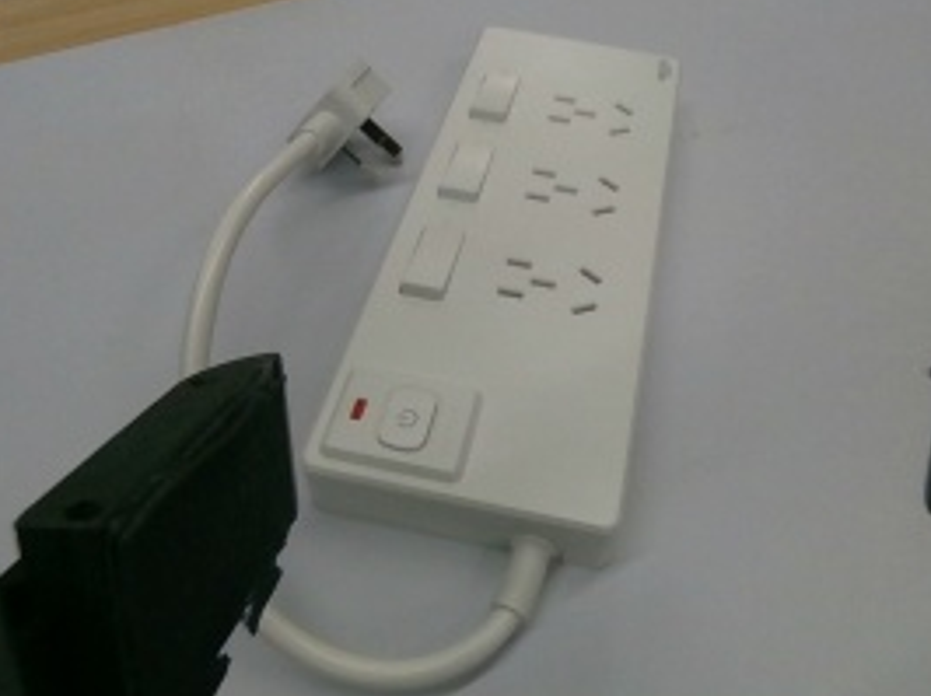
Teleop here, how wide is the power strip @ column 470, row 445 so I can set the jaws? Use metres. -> I'd estimate 0.083 metres.
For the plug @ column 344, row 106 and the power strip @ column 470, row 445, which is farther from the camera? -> It would be the plug.
